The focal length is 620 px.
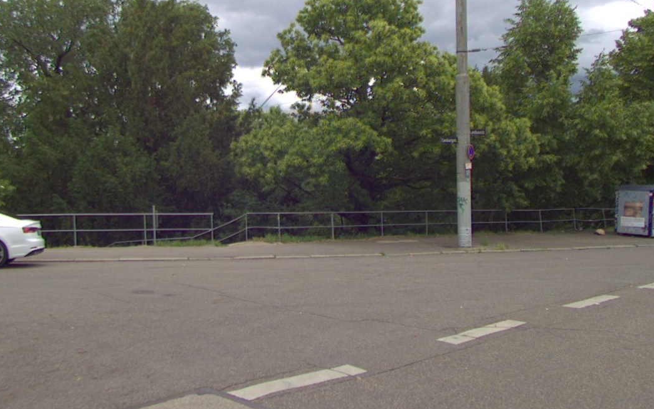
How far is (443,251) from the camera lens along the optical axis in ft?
60.4

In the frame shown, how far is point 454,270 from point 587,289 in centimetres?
279

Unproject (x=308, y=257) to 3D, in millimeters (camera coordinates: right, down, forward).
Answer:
(-499, 1310, 16118)

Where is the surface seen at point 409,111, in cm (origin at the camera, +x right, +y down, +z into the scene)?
(262, -291, 2064)

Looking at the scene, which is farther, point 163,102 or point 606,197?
point 606,197

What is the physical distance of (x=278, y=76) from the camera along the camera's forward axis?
23965 millimetres

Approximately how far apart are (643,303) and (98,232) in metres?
18.4

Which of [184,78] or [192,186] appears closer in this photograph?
[192,186]

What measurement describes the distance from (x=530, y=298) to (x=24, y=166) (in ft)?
60.5

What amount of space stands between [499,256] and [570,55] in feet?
47.5

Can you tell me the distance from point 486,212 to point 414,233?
40.3ft

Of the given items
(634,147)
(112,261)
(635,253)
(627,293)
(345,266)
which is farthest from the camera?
(634,147)

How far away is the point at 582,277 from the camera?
1193 cm

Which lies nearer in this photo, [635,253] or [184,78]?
[635,253]

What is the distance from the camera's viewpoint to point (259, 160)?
22.4 metres

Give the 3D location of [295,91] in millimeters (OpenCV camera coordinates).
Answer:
(-1350, -4438, 25432)

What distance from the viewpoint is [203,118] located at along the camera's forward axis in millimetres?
22834

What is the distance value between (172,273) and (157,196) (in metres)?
11.5

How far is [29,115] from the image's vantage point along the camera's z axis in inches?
860

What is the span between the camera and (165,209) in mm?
22400

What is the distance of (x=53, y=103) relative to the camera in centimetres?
2272

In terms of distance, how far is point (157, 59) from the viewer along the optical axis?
23.7m

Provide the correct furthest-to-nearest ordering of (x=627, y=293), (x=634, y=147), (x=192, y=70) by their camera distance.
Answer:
(x=634, y=147)
(x=192, y=70)
(x=627, y=293)
